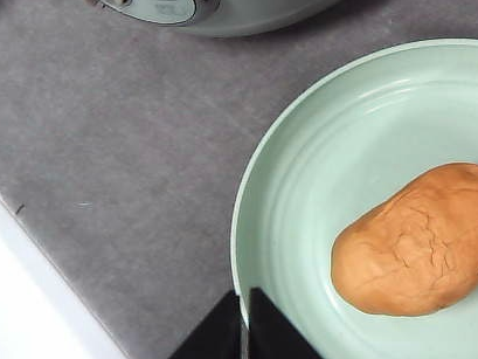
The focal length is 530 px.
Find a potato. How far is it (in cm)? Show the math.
Pixel: (413, 257)
Edges: (398, 192), (469, 292)
Size in pixels = sqrt((469 - 398)^2 + (292 - 192)^2) = 123 px
Physical size ≈ 5.0 cm
Depth = focal length * physical size / size in pixels = 530 * 5.0 / 123 = 21.5 cm
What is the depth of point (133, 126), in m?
0.35
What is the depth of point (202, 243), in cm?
31.2
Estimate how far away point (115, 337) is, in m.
0.32
